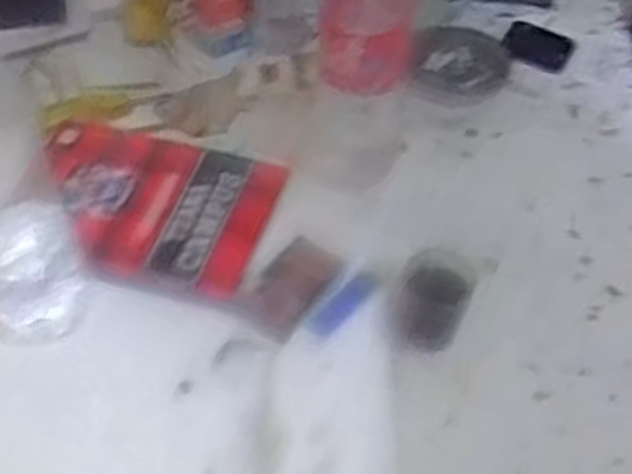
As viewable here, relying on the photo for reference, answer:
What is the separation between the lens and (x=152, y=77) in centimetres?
104.8

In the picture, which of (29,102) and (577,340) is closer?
(577,340)

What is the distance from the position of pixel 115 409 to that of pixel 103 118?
35.3 centimetres

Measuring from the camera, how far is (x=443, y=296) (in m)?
0.842

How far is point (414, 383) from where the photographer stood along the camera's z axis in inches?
31.50

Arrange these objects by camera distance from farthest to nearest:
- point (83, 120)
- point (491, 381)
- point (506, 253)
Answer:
point (83, 120) > point (506, 253) > point (491, 381)

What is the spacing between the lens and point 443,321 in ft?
2.728

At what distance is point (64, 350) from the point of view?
2.655 feet

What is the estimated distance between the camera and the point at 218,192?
0.924 m

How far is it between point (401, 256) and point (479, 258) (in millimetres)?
77

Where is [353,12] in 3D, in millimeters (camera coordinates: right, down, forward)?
(33, -196, 829)

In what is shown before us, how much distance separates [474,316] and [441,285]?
0.141ft

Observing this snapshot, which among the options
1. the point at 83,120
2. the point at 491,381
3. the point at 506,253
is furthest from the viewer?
the point at 83,120

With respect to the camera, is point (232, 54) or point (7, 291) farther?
point (232, 54)

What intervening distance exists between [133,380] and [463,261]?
0.316 meters

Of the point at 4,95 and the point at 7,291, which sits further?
the point at 4,95

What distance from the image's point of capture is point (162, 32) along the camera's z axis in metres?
1.080

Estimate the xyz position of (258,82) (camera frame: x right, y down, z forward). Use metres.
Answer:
(-0.062, -0.167, 1.019)

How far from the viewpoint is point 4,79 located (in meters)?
1.000

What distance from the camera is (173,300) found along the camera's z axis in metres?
0.829

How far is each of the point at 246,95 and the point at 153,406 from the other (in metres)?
0.382

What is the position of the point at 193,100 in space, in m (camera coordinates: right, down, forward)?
(-0.131, -0.146, 1.014)

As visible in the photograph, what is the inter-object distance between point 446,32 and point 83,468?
2.015 feet
